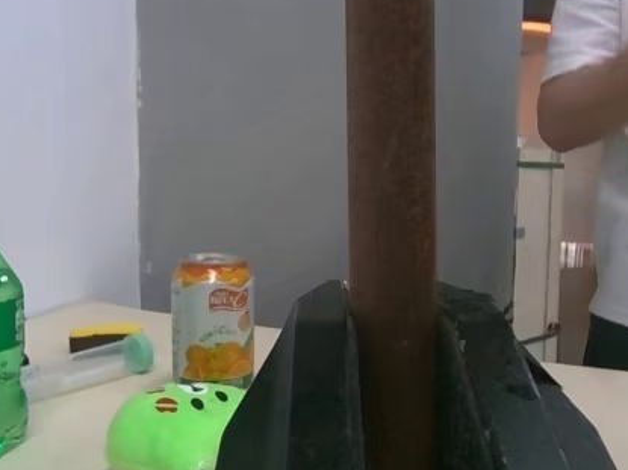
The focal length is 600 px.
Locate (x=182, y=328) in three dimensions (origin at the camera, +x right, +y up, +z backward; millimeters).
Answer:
(-101, -72, -462)

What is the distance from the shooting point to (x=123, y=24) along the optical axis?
88.0 centimetres

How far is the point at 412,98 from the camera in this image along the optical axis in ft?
0.241

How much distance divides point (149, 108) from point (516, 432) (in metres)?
0.926

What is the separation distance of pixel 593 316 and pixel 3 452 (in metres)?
0.723

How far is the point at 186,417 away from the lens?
33.3cm

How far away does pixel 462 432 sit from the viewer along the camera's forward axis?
67mm

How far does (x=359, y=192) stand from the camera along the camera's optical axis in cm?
7.6

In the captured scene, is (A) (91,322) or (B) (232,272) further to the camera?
(A) (91,322)

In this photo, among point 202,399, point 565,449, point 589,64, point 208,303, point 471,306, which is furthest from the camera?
point 589,64

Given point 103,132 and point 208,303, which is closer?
point 208,303

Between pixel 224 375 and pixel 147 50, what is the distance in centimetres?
61.8

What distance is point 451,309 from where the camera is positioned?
0.263ft

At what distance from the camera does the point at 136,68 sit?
913mm

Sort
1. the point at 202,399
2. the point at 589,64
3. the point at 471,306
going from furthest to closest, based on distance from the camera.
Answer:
the point at 589,64 → the point at 202,399 → the point at 471,306

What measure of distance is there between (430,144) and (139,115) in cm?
91.1

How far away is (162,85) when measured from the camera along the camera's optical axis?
909 mm

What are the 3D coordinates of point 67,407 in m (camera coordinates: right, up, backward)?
(-0.192, -0.135, -0.469)

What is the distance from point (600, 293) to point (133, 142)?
70.7 cm

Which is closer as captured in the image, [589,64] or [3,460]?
[3,460]

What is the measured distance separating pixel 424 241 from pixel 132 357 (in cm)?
52.0

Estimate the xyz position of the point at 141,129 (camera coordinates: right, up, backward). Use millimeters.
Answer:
(-263, 162, -927)

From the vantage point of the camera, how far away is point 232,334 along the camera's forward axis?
463 millimetres
